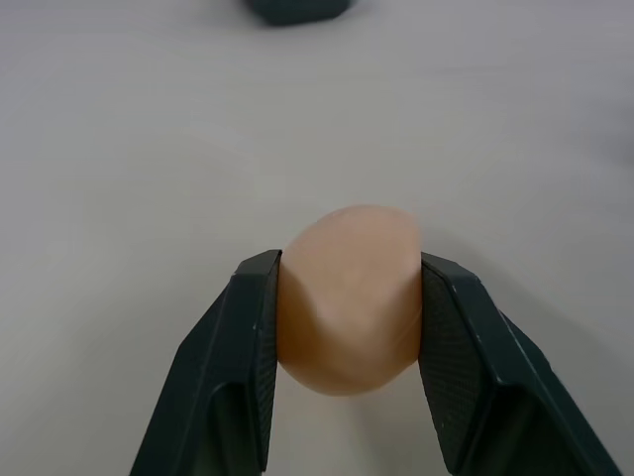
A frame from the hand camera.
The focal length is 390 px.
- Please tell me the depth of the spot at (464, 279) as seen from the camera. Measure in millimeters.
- It's roughly 76 millimeters from the lens.
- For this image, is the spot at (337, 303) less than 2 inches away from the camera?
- no
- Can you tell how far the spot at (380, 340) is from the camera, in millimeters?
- Roughly 80 millimeters.
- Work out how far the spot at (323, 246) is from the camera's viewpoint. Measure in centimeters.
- 8.9 centimeters, roughly.
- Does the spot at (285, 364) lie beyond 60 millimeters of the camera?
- yes
